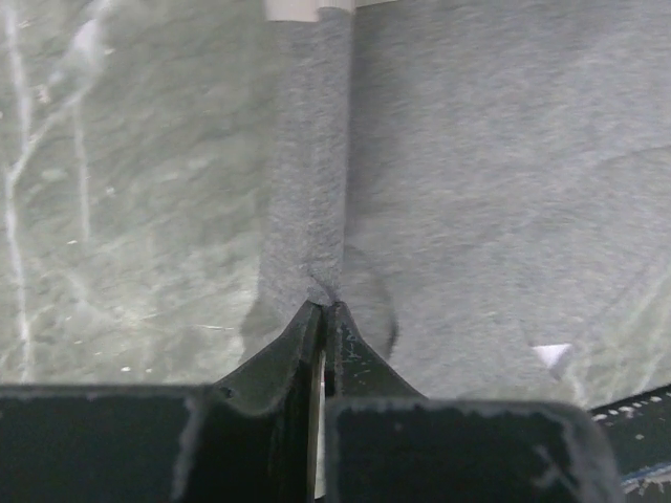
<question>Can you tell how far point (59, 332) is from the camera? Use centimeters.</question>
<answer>Roughly 21.7 centimeters.</answer>
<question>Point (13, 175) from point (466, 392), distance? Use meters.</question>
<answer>Somewhere around 0.255 meters.</answer>
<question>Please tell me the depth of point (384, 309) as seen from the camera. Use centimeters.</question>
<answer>Depth: 24.2 centimeters.</answer>
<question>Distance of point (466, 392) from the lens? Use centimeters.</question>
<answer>Its depth is about 26.8 centimeters.</answer>
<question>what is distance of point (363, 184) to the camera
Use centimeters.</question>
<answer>Depth: 22.0 centimeters.</answer>
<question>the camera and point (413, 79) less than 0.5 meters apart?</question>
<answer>yes</answer>
